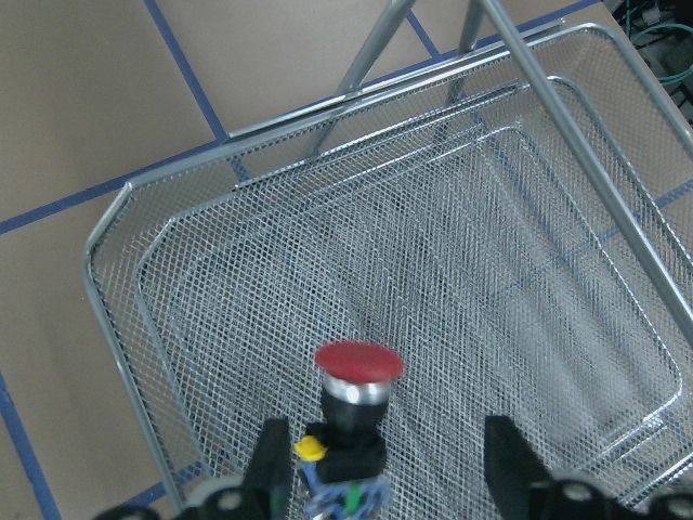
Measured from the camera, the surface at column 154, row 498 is 36.4 centimeters away.
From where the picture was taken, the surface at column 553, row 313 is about 44.9 centimeters away.
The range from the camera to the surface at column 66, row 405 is 37.1 centimeters.
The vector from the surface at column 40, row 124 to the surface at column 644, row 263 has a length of 45.6 centimeters.
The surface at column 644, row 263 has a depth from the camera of 19.7 centimeters.
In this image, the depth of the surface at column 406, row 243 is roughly 43.6 centimeters.
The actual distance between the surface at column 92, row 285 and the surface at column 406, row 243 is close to 26.3 centimeters.
